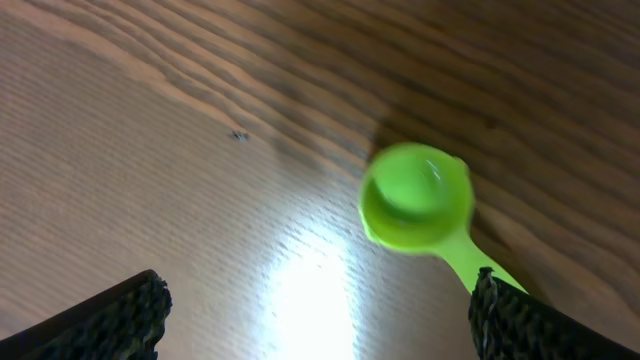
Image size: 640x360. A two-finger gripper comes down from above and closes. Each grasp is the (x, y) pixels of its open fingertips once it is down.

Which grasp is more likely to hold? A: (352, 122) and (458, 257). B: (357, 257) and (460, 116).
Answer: B

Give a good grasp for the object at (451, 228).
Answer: [[341, 183], [506, 233]]

